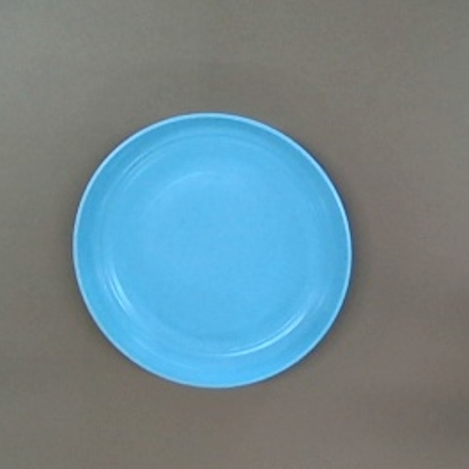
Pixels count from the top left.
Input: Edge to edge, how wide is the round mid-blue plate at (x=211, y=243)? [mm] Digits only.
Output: 200
